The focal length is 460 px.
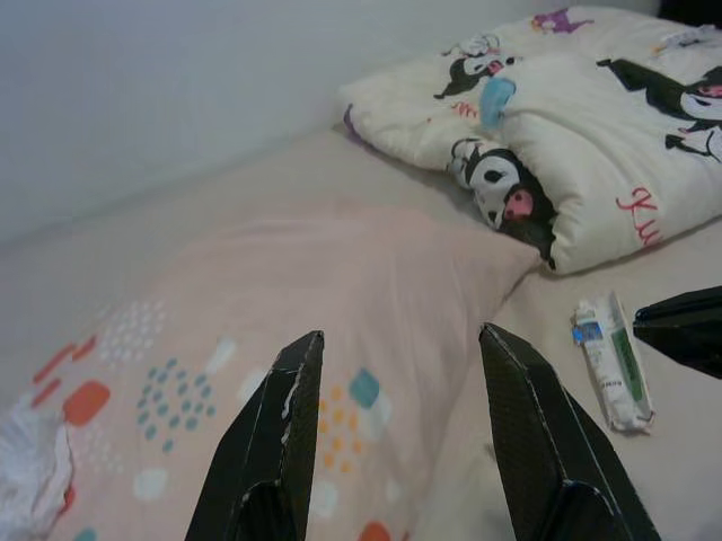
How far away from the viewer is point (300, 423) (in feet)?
0.28

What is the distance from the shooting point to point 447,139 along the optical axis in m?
0.68

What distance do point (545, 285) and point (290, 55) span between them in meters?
0.62

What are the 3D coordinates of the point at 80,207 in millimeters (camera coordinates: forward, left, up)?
(798, 498, 107)

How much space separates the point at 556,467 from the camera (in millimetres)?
69

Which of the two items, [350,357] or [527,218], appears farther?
[527,218]

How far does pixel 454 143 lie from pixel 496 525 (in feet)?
1.60

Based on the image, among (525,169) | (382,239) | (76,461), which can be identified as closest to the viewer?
(76,461)

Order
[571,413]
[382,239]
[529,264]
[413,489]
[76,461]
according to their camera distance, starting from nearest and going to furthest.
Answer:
[571,413], [76,461], [413,489], [382,239], [529,264]

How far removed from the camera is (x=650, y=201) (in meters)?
0.48

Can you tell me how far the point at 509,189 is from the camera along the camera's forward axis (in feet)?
1.86

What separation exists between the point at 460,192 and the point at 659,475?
0.45 meters

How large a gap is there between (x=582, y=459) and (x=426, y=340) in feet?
0.93

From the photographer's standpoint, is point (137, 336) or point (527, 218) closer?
point (137, 336)

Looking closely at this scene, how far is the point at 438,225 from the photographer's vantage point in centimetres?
43.7

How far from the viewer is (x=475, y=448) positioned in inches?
14.68

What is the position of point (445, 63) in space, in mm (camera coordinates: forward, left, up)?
(899, -157, 403)

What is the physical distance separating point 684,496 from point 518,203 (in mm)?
339

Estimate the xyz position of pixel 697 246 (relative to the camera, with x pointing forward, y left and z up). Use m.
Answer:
(0.507, -0.370, 0.025)

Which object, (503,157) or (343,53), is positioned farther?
(343,53)

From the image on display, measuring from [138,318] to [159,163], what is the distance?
1.833 ft

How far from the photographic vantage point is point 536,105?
1.899 feet

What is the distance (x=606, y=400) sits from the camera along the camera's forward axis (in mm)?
375
